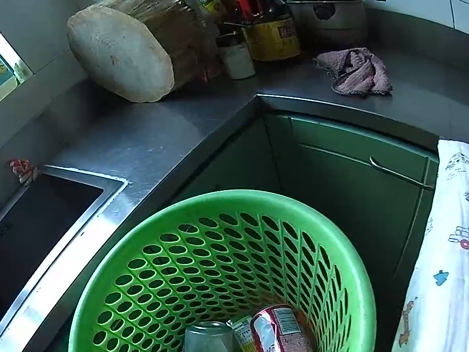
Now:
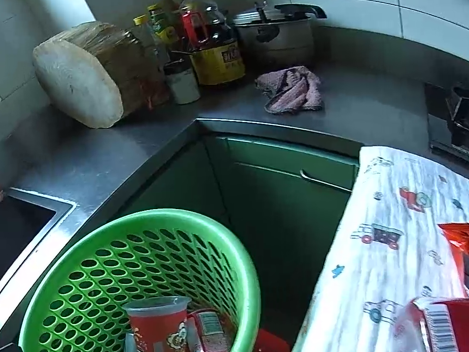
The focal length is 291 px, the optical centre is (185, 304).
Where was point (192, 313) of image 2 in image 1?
[265, 310]
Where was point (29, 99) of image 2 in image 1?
[63, 72]
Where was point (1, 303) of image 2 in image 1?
[40, 292]
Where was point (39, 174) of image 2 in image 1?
[78, 150]
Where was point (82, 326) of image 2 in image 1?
[140, 321]
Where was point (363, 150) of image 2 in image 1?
[442, 143]
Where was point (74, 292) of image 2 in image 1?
[133, 283]
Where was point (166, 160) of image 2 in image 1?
[228, 137]
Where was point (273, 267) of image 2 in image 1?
hidden
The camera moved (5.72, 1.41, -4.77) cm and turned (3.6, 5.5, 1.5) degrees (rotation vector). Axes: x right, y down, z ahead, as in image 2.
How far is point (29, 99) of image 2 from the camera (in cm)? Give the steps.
In image 1: (63, 72)
Lens distortion: too large to triangulate
Depth ≈ 61.2 cm
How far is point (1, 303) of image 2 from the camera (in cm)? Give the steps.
In image 1: (40, 292)
Lens distortion: too large to triangulate
Depth ≈ 40.0 cm
